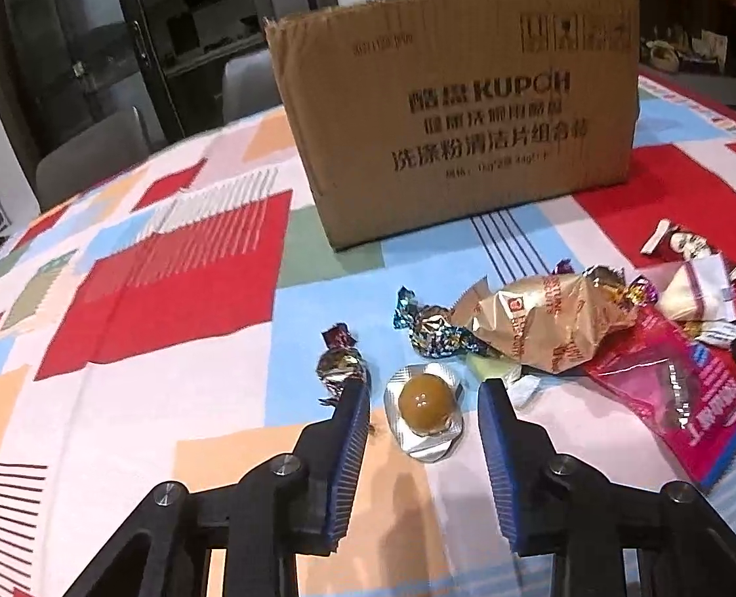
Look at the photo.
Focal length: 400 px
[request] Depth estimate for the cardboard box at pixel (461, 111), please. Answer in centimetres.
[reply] 21 cm.
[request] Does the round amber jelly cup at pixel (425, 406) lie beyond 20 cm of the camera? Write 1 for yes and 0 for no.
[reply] 0
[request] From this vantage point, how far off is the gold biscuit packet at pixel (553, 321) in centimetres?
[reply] 15 cm.
